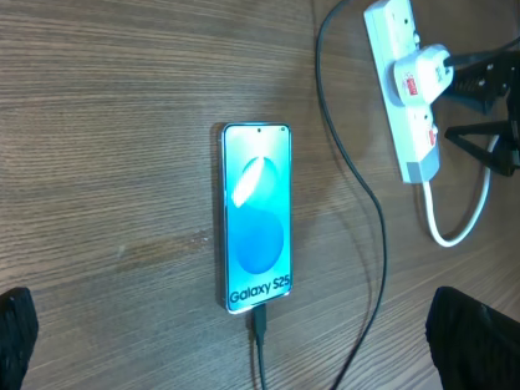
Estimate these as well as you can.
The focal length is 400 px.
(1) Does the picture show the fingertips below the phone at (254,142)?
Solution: yes
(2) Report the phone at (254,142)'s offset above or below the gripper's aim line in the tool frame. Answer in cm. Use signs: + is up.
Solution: -5.0
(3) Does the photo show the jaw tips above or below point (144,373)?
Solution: above
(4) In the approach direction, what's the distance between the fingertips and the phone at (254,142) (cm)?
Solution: 22.2
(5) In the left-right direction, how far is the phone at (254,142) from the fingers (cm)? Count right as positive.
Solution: +1.6
